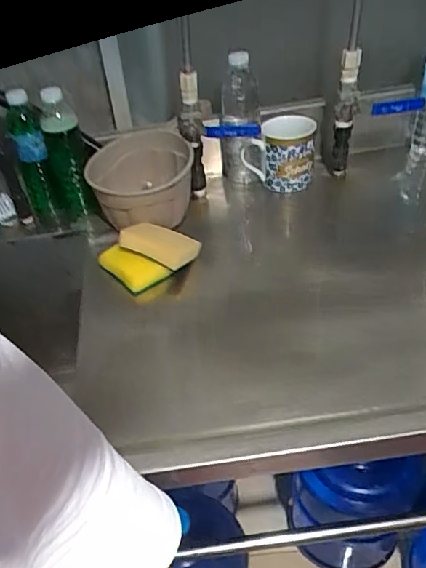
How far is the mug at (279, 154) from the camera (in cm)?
89.5
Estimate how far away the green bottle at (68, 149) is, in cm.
87.2
